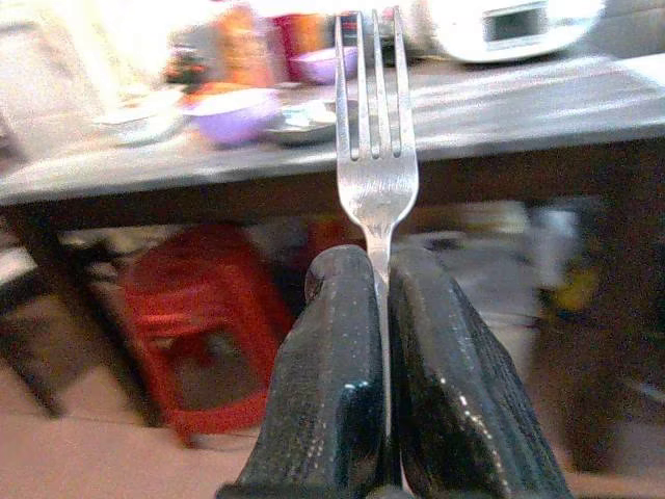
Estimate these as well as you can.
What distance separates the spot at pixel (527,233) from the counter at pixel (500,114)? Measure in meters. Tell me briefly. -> Approximately 0.582 m.
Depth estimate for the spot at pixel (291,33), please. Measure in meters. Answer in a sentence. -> It's roughly 1.028 m from the lens.
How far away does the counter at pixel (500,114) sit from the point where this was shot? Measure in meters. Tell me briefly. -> Roughly 0.549 m from the viewpoint.
